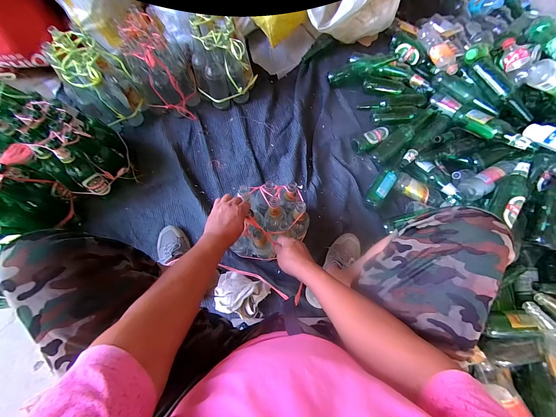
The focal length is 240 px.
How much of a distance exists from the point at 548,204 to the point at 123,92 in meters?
1.408

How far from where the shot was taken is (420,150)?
854 millimetres

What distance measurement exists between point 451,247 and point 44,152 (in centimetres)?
100.6

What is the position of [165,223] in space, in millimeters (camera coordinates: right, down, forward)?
(-410, 56, 868)

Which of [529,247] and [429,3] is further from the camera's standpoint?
[429,3]

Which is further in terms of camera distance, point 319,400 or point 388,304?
point 388,304

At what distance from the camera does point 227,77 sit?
2.952 feet

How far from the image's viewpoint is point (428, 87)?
946 mm

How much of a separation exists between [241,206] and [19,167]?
28.47 inches

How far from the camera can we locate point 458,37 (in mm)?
966

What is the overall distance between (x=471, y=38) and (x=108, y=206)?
5.121ft

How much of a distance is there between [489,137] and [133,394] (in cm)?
109.7

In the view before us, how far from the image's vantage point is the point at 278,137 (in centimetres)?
94.9

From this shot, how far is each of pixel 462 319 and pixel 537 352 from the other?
591mm

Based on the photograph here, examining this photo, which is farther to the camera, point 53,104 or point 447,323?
point 53,104

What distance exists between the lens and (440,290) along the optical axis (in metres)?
0.363

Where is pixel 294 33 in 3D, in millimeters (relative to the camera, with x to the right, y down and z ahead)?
(73, -781, 1065)

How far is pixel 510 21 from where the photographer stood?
0.961 m

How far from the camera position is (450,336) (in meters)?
0.349

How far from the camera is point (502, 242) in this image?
35.6 centimetres

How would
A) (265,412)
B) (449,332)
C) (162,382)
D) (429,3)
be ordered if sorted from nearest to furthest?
(265,412) < (162,382) < (449,332) < (429,3)

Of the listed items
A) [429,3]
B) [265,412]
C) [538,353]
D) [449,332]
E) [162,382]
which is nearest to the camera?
[265,412]

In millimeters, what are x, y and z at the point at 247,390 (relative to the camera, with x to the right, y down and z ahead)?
(-31, 186, 243)
